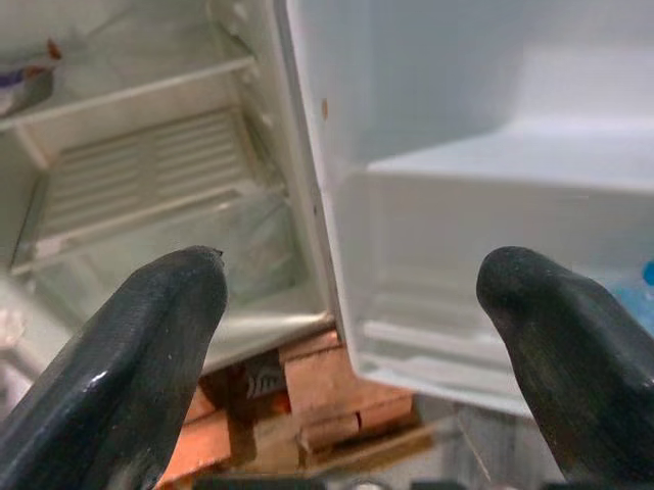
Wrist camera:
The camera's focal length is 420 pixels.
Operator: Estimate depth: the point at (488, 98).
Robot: 34 centimetres
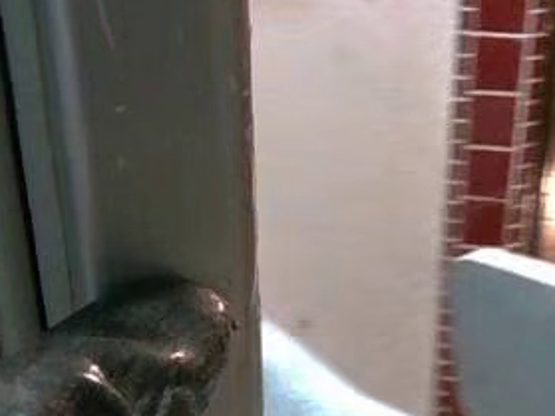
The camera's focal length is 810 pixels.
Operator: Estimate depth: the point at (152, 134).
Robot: 10 centimetres
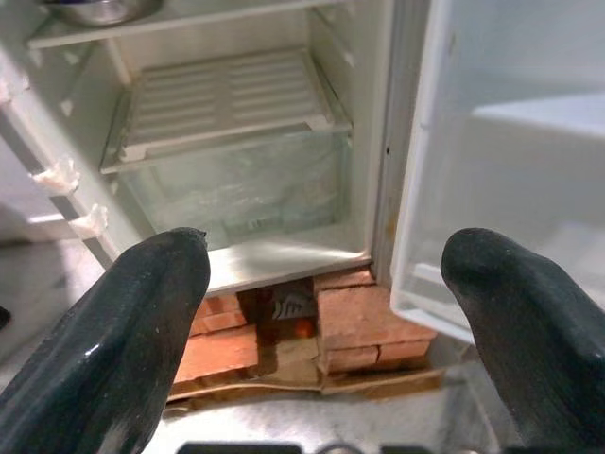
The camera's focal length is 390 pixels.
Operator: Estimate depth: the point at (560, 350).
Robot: 6 centimetres
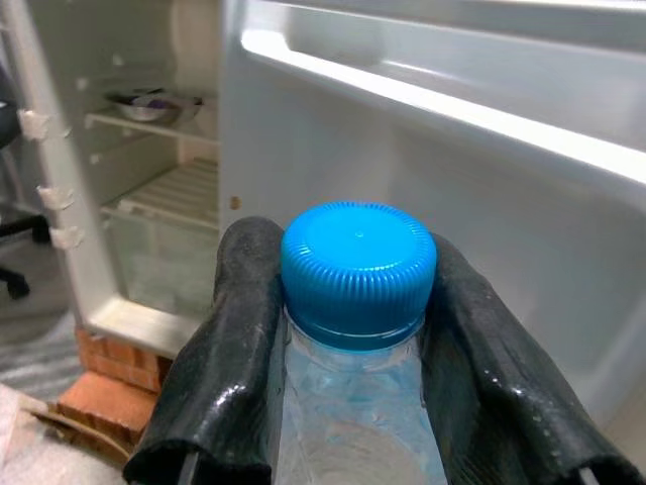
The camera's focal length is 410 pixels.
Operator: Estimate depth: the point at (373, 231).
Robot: 8 centimetres
